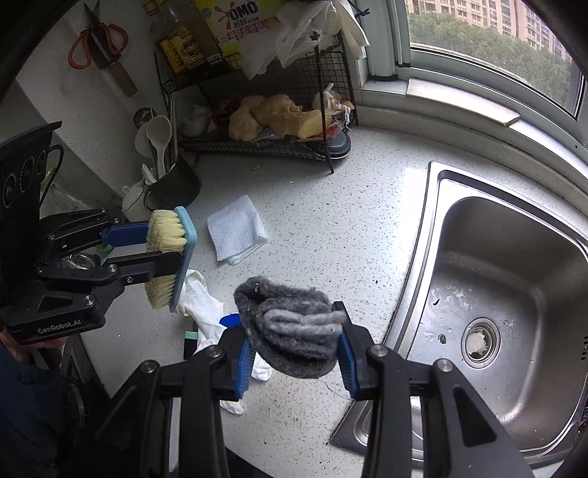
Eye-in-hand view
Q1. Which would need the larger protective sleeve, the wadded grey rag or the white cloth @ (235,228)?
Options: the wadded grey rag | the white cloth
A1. the white cloth

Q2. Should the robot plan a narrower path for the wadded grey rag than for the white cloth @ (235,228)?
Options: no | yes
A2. yes

